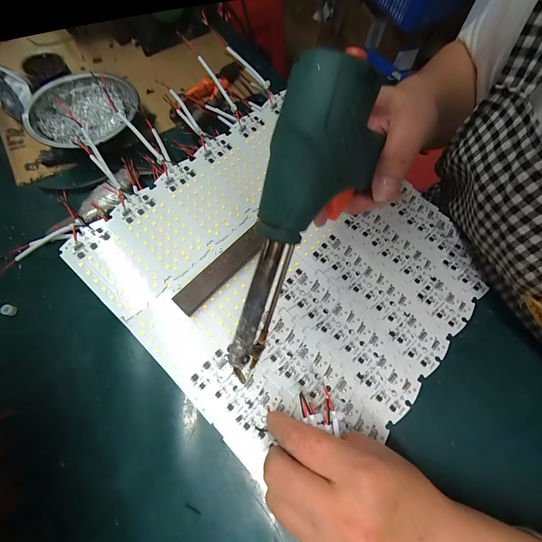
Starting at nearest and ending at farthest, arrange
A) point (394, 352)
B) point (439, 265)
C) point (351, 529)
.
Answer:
point (351, 529)
point (394, 352)
point (439, 265)

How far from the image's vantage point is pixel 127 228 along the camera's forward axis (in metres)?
0.250

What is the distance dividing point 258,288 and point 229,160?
182mm

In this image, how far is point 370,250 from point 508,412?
0.181 metres

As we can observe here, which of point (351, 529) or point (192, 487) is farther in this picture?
point (192, 487)

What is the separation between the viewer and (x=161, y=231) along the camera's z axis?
255 millimetres

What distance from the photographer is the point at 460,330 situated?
0.262 m

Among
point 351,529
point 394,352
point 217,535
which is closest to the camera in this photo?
point 351,529

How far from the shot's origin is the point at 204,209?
266 mm

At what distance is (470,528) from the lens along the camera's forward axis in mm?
160

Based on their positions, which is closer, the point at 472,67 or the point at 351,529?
the point at 351,529

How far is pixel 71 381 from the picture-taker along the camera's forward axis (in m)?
0.245

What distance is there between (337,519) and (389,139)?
217 millimetres

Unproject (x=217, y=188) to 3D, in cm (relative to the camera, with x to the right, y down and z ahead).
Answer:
(-5.3, -8.2, 27.3)

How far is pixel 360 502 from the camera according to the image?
14.1 centimetres

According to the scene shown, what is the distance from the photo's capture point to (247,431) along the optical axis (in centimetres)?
21.4

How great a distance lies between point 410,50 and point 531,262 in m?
1.794

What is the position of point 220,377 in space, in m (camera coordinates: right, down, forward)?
(-0.041, 0.085, 0.220)

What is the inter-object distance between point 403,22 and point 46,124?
1.737 metres

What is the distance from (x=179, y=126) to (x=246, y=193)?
0.176 meters

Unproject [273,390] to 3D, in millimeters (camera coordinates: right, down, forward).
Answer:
(2, 98, 225)

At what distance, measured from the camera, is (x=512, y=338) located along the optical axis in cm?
25.5
